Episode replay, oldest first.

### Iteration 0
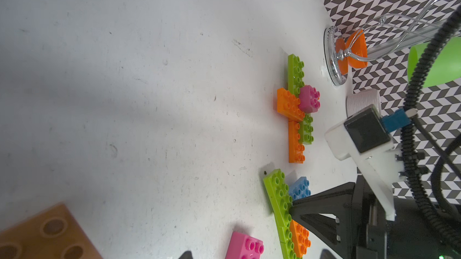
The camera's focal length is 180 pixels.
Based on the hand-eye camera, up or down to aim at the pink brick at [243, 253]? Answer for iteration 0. Down.

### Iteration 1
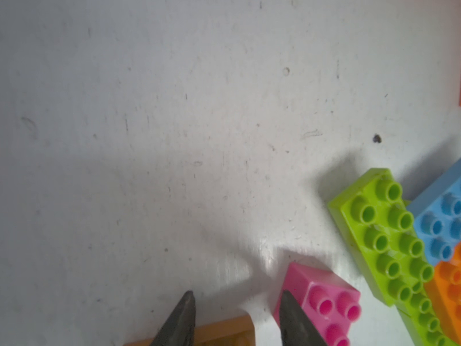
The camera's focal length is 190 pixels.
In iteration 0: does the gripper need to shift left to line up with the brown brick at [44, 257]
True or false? True.
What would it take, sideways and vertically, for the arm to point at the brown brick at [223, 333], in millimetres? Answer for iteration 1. 1 mm to the left; 14 mm down.
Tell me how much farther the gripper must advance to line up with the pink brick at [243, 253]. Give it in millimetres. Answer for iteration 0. Approx. 56 mm.
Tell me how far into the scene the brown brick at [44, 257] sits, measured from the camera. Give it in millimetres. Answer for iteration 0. Approx. 88 mm.
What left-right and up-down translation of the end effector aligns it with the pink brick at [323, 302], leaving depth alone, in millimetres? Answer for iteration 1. 47 mm to the right; 2 mm down.
